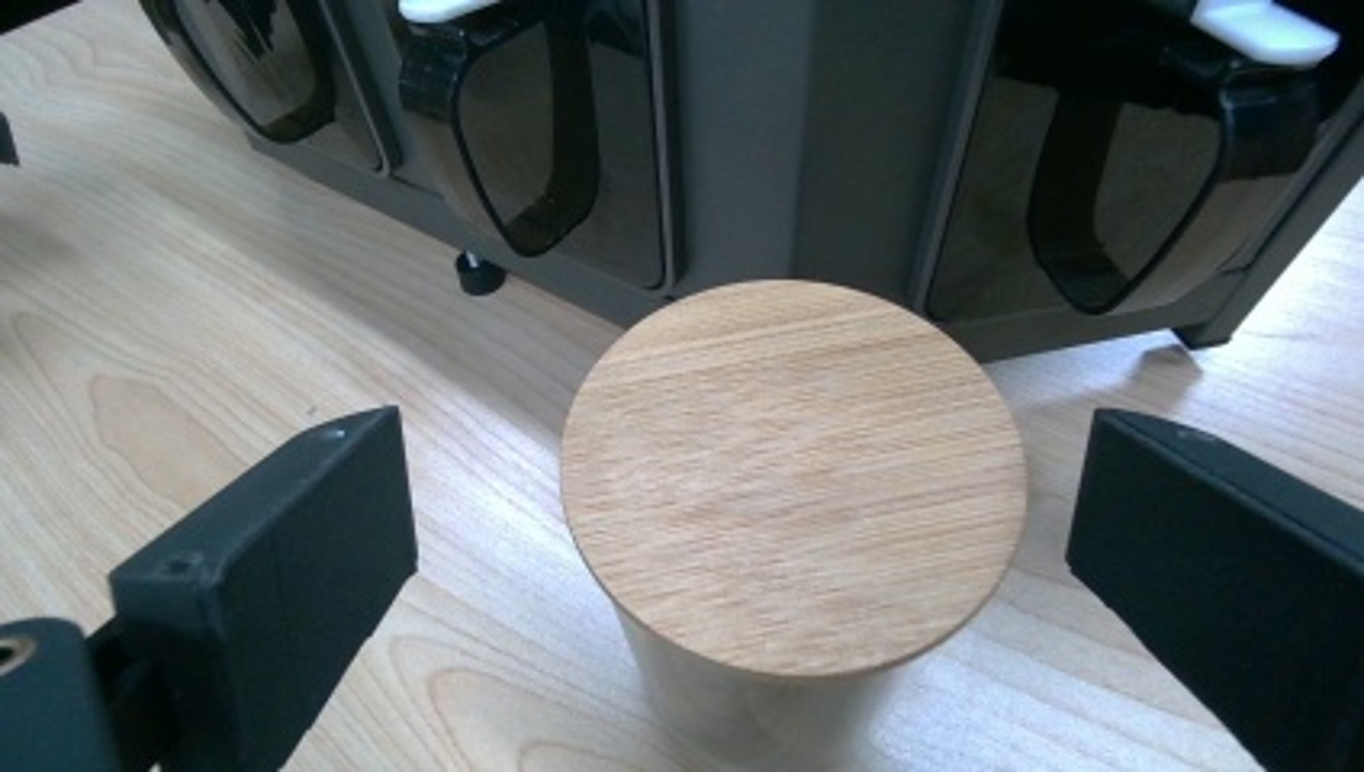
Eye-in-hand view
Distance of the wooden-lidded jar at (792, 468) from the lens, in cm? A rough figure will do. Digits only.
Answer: 10
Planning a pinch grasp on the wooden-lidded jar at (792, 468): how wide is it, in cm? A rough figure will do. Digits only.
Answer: 6
